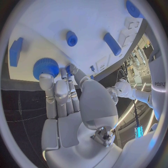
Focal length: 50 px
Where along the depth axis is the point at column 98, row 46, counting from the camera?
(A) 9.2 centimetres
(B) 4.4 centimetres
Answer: A
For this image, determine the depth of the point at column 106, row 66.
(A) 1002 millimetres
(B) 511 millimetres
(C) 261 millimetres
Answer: C
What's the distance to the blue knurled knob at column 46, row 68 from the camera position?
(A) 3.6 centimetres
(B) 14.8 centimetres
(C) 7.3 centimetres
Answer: C
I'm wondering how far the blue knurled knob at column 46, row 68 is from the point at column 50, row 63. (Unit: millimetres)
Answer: 13 millimetres
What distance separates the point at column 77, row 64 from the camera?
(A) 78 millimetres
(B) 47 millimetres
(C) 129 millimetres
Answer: C
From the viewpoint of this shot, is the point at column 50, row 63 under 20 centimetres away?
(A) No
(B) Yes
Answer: B
